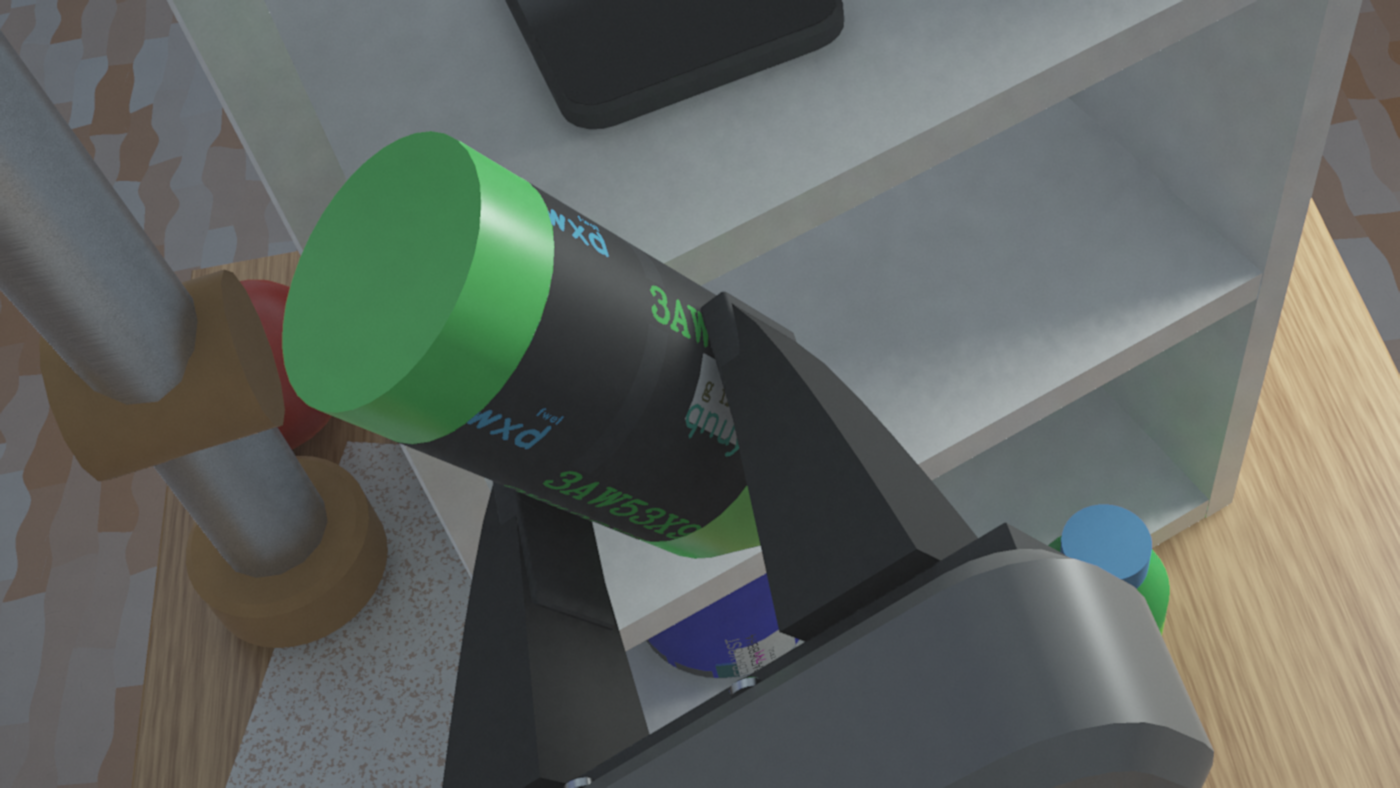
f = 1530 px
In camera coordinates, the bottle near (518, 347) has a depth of 230 mm.
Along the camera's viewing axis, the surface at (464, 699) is 262 mm out.
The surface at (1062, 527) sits 621 mm from the camera.
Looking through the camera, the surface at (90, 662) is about 1717 mm away.
